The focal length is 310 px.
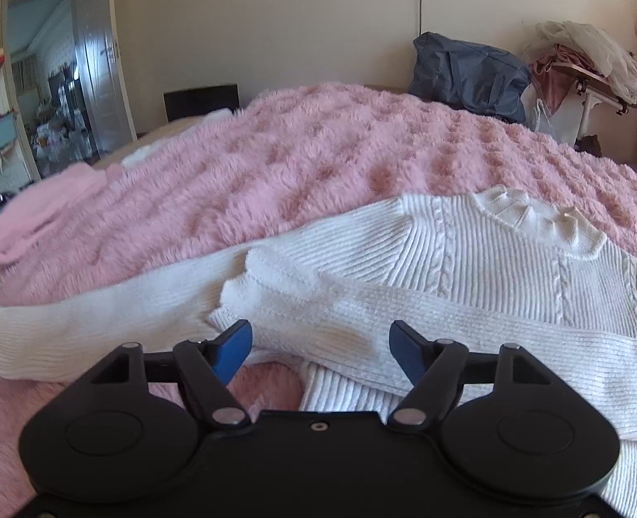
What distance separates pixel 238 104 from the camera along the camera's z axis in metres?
1.648

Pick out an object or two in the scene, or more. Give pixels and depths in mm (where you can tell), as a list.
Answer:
- doorway [51, 93]
- white ribbed knit sweater [503, 254]: 228 mm
- blue bag [470, 73]: 992 mm
- pink fluffy blanket [318, 147]: 382 mm
- cluttered rack [585, 73]

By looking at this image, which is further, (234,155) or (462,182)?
(234,155)

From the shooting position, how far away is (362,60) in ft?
4.433

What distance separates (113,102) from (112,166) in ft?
8.037

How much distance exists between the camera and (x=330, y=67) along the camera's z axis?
1.437 metres

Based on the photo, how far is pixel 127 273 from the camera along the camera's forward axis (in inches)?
8.92

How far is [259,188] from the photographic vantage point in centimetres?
31.0

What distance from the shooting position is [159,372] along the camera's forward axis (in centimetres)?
8.3

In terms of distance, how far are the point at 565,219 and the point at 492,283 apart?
0.523 feet

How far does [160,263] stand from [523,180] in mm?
419

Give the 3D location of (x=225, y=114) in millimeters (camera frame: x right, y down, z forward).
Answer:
(-218, -337, 635)

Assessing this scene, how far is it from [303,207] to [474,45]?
1274mm

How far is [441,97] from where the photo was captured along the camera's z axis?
1.105 metres

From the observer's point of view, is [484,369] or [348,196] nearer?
[484,369]

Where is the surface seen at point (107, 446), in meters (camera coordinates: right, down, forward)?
(-0.040, 0.036, 0.040)

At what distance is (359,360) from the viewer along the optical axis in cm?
17.0

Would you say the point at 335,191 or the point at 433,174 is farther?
the point at 433,174
